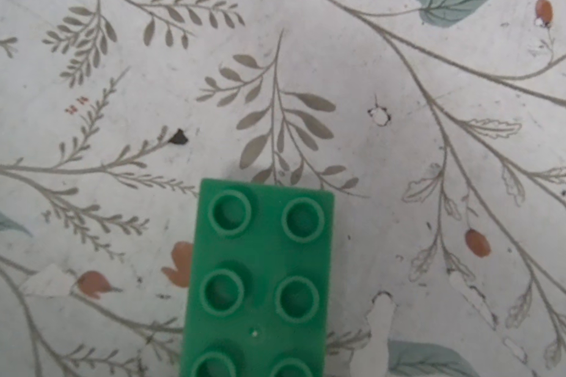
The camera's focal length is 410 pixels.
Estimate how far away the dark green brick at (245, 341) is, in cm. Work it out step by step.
True span ≈ 2.9 cm
Endpoints: (183, 337), (326, 348)
Span in the image = √((326 - 183)² + (348 - 337)²) = 143 px
Distance = focal length · true span / span in the image = 410 · 2.9 / 143 = 8.3 cm
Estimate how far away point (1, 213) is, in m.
0.11
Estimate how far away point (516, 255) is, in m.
0.11
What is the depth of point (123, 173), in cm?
11.0
